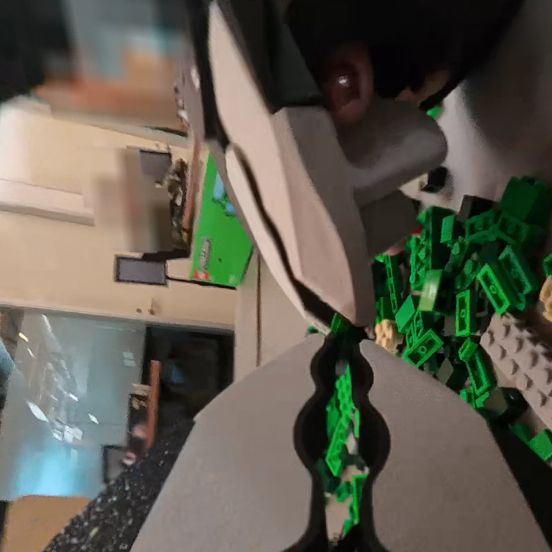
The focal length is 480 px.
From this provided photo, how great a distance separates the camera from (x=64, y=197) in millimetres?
4823

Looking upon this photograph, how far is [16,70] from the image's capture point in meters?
0.187

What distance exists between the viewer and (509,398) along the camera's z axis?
0.137 metres

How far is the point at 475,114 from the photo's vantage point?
201 mm

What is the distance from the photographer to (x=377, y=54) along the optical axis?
0.500ft

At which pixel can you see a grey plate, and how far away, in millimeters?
[536, 377], 127 millimeters

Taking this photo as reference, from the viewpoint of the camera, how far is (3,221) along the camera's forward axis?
15.092ft

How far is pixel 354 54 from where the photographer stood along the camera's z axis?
14.0cm

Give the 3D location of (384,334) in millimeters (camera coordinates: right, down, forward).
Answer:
(54, 30, 226)

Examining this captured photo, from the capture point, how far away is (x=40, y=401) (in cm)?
382.7

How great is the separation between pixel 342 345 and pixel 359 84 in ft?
0.228

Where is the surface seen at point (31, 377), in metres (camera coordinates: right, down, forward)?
(-1.866, 0.854, 3.921)

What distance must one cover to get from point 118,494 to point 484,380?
12.7 cm
